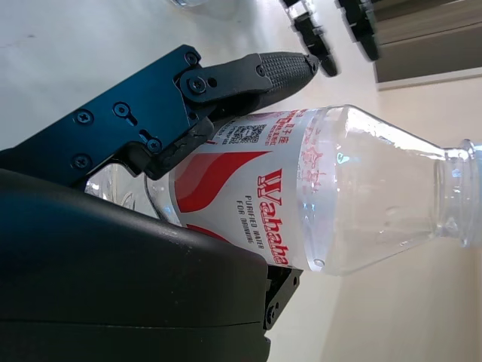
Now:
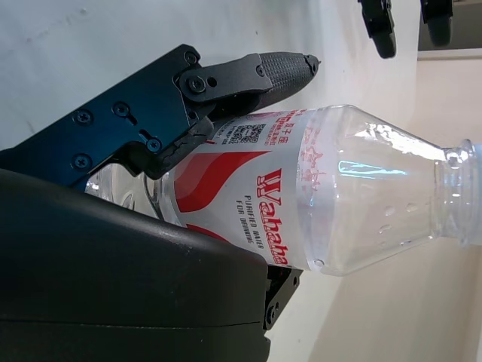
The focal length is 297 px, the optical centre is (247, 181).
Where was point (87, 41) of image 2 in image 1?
[36, 60]
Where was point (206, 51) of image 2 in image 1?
hidden
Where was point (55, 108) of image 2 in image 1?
[5, 116]
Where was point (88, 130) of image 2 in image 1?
on the gripper
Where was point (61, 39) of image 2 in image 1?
[10, 58]
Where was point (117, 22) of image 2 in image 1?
[64, 46]
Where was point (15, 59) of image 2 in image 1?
out of view
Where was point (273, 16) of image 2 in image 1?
[218, 46]
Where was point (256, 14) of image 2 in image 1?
[201, 44]
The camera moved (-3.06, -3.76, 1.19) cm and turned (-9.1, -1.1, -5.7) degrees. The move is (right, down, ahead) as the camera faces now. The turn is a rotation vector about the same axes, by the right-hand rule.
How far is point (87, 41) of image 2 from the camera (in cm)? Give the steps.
Same point in image 1: (36, 60)
Lens distortion: small
Corrected for the turn = (36, 60) rotated by (9.1, 1.1, 5.7) degrees = (43, -20)
Shift in y = -20 − 41 = -61 px
Pixels from centre = -20 − 181 = -201 px
Depth = (focal length × move down − pixels from centre × move ahead) ÷ shift = (297 × (-3.76) − (-201) × 1.19) ÷ (-61) = (-1116.72 − (-239.19)) ÷ (-61) = -877.53 ÷ (-61) = 14.4 cm
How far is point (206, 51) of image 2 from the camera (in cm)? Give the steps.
Same point in image 1: hidden, so can't triangulate
Depth by eye ≈ 20.8 cm
